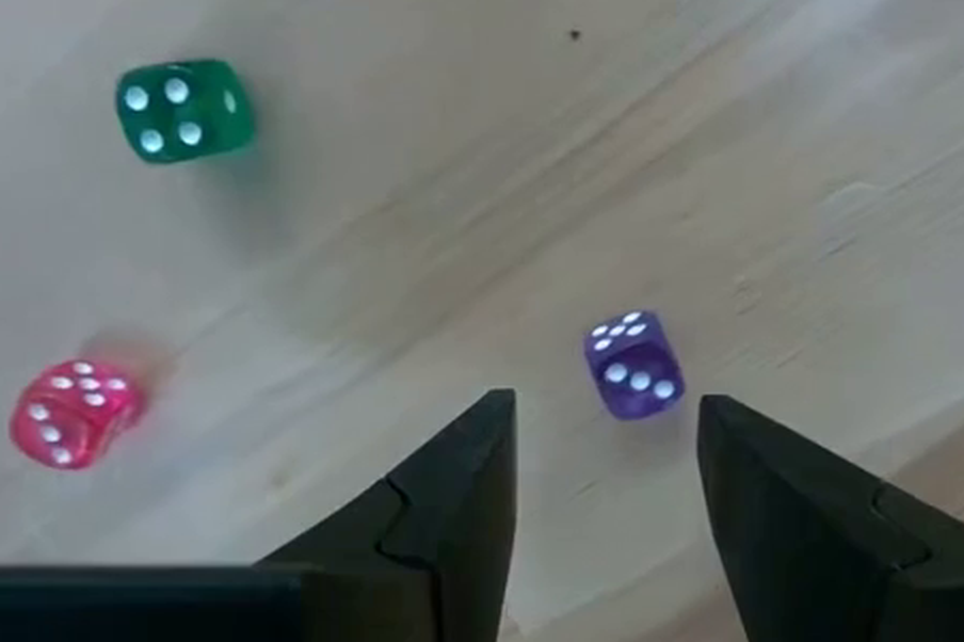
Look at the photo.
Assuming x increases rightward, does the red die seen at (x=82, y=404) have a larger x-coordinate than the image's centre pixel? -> no
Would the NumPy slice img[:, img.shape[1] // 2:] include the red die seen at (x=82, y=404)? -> no
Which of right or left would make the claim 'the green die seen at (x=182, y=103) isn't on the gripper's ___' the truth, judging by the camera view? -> right
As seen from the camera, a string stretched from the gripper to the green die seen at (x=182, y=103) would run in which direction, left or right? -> left
